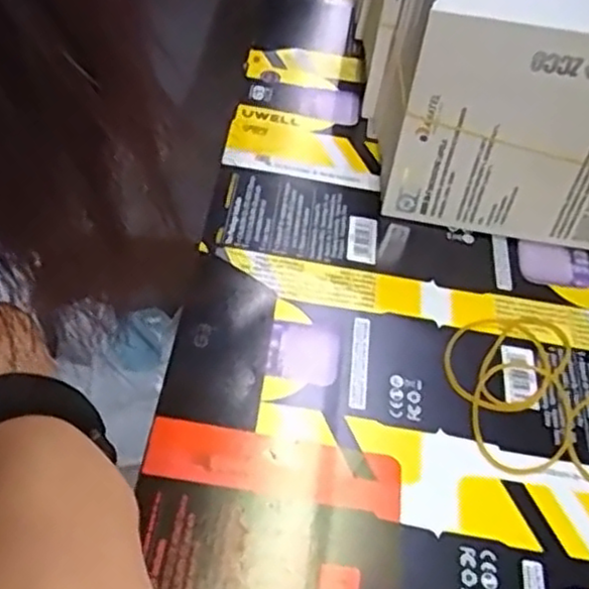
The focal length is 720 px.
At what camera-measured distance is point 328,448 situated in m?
0.29

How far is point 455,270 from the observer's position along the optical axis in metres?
0.38

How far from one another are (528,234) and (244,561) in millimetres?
216

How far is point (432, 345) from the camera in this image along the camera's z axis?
1.078ft

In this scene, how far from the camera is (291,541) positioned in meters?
0.27

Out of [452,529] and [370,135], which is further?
[370,135]

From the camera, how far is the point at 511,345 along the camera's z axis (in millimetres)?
332

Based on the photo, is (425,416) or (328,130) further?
(328,130)

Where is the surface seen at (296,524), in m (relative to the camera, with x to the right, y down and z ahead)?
(0.000, 0.086, 0.271)

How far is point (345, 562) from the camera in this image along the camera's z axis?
264 millimetres

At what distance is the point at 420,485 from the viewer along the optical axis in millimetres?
285

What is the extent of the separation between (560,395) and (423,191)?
0.12m

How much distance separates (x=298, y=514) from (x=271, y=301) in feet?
0.33

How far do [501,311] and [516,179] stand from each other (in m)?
0.06

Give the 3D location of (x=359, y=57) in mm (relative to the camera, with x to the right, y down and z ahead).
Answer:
(42, -153, 461)

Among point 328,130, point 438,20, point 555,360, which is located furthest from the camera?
point 328,130

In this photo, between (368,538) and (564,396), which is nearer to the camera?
(368,538)

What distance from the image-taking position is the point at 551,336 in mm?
338

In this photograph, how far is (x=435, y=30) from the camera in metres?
0.30

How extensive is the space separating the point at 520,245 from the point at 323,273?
10.8cm

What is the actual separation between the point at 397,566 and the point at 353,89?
0.947 feet

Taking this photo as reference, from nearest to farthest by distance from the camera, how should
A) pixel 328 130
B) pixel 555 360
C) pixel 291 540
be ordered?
1. pixel 291 540
2. pixel 555 360
3. pixel 328 130

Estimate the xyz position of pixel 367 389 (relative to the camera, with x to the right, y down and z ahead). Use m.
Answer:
(0.031, 0.041, 0.310)
